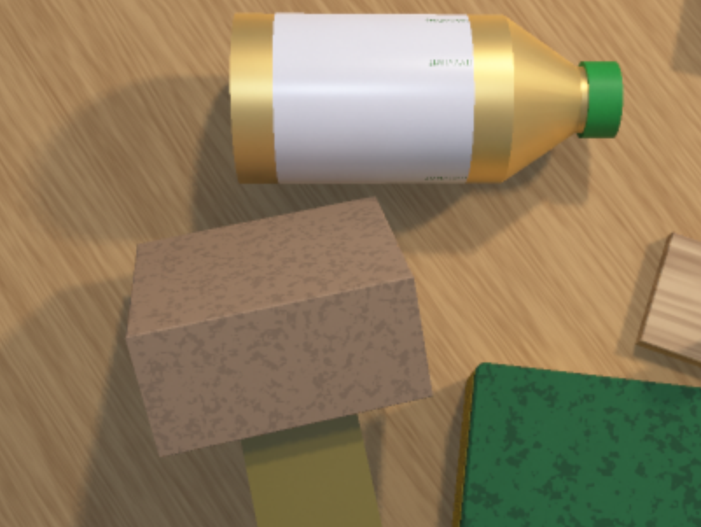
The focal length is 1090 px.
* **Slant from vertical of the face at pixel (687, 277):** 90 degrees
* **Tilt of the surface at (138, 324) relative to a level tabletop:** 53 degrees
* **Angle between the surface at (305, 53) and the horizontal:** 9 degrees
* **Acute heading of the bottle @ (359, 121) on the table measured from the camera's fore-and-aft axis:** 88 degrees
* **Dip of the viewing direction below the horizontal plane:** 76 degrees
